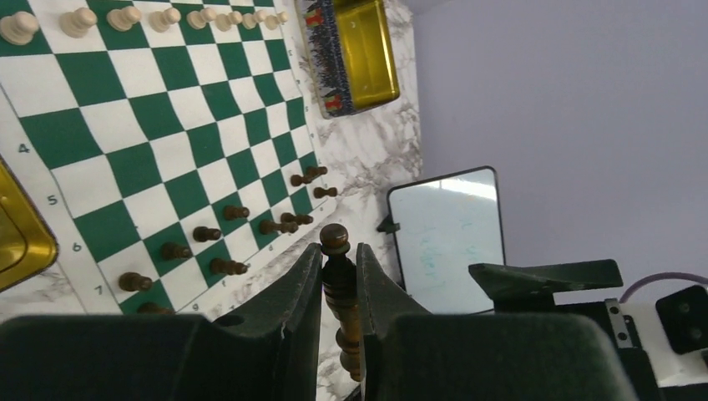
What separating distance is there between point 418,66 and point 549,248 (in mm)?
522

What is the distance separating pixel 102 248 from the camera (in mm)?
273

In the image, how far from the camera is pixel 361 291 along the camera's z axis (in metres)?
0.09

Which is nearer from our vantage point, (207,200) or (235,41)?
(207,200)

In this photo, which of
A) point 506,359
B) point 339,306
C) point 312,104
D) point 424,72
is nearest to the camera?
point 506,359

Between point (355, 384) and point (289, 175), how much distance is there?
0.36 meters

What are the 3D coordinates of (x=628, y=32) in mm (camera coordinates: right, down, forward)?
(511, -324, 674)

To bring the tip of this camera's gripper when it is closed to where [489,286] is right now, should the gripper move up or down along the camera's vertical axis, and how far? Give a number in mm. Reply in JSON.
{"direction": "down", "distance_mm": 47}

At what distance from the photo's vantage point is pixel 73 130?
260 mm

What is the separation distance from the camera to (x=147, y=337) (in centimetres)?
3.3

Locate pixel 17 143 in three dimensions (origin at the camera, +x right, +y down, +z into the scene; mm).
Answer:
(-221, -40, 233)

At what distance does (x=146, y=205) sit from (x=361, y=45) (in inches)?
18.07

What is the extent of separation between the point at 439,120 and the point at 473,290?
408mm

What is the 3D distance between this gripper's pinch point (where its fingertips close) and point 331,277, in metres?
0.01

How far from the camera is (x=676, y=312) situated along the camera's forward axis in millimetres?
261

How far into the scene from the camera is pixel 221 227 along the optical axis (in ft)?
1.21

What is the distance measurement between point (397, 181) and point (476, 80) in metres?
0.31

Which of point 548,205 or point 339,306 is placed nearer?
point 339,306

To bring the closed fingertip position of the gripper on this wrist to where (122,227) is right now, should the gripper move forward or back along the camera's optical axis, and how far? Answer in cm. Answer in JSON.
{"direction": "forward", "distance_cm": 13.7}

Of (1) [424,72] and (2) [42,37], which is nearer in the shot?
(2) [42,37]

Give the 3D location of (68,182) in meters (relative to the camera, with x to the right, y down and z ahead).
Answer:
(-0.206, -0.016, 0.256)

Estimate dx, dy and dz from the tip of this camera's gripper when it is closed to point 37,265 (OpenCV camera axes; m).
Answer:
(-0.178, 0.016, 0.058)

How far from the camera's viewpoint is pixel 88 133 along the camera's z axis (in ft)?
0.88

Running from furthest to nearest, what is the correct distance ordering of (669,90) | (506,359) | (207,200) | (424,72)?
(424,72)
(669,90)
(207,200)
(506,359)

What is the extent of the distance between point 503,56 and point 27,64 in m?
0.80

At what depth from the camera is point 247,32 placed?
0.41 metres

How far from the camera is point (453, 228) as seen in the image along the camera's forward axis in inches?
26.80
